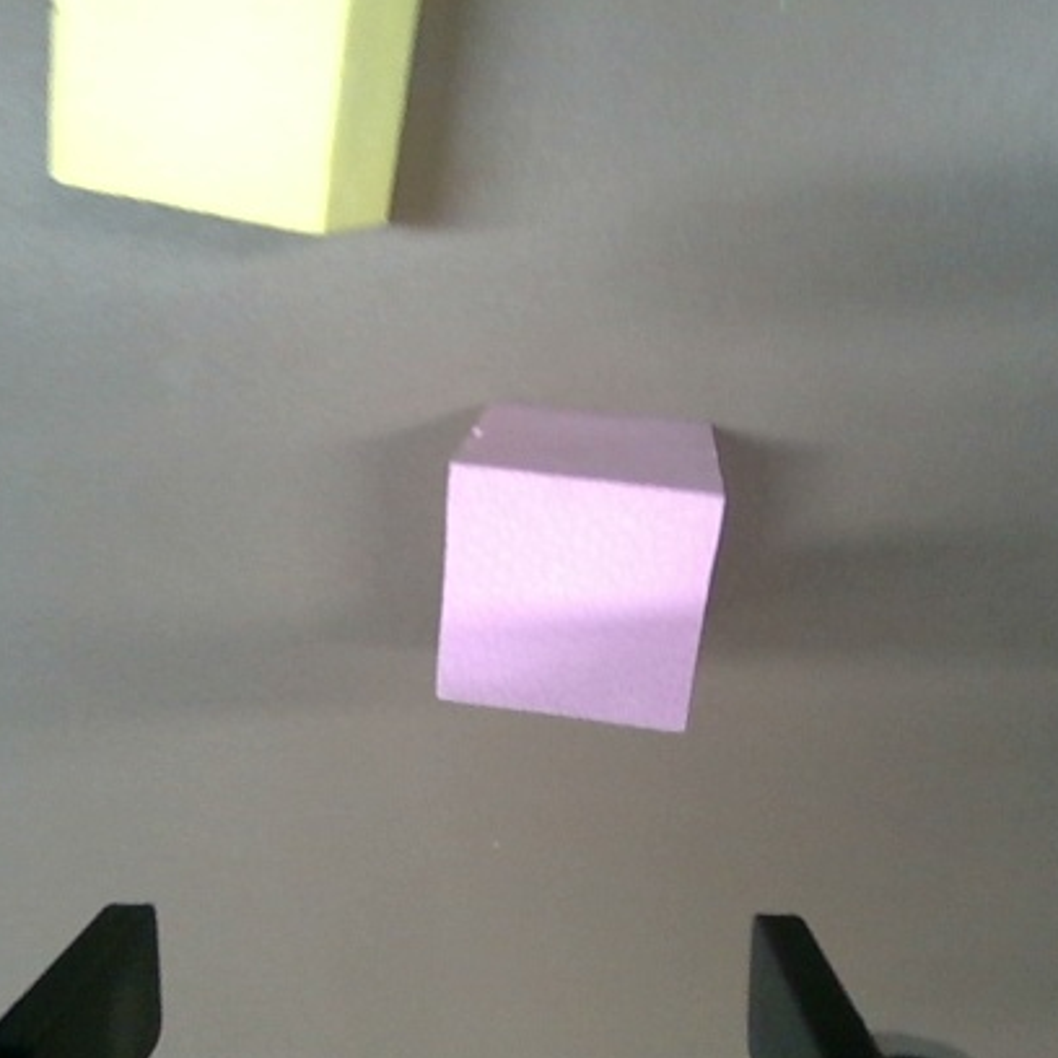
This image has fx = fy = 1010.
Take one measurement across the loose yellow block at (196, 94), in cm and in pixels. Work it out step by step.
Real span: about 7.9 cm
Edges: (47, 94), (405, 94)
Span in the image = 405 - 47 = 358 px
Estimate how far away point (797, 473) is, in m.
0.273
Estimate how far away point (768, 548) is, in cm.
28.2
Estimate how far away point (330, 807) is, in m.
0.332
